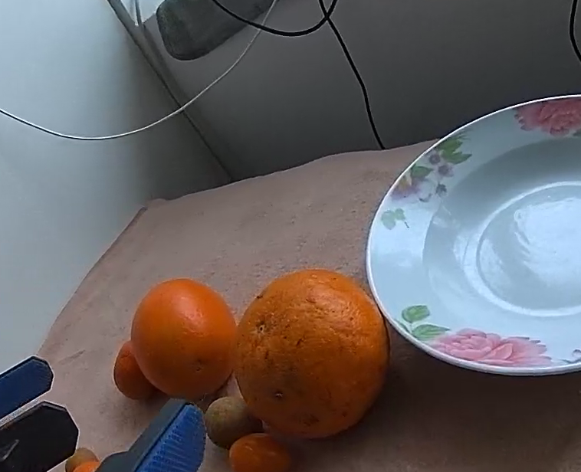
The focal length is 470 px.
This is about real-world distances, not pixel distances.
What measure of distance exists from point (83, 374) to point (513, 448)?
13.90 inches

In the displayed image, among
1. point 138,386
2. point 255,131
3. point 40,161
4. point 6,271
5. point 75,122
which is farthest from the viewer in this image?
point 255,131

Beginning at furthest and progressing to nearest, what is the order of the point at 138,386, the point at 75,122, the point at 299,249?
1. the point at 75,122
2. the point at 299,249
3. the point at 138,386

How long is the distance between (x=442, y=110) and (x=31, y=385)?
435 millimetres

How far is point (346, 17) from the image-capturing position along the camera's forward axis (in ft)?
1.433

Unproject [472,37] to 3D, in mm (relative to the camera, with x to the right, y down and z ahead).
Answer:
(161, -190, 393)

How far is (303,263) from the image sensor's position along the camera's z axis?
1.020ft

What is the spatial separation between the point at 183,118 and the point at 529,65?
1.489 feet

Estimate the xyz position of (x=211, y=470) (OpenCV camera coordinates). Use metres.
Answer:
(-0.046, 0.119, 0.222)

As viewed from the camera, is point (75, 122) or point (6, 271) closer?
point (6, 271)

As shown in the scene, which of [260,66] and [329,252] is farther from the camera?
[260,66]

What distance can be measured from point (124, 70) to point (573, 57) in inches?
20.61

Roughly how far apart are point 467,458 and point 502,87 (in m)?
0.372

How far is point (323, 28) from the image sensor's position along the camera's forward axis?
0.456 metres

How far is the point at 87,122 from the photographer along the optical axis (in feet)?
1.724

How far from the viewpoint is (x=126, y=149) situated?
0.569 metres

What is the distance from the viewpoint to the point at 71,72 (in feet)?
1.669

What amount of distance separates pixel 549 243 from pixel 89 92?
53.0 centimetres

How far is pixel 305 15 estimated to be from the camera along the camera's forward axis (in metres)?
0.455

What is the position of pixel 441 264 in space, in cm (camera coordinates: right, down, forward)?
(7.4, 1.4, 22.4)

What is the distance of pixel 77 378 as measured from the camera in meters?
0.376

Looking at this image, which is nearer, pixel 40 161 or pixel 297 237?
pixel 297 237

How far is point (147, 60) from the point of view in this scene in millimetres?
599
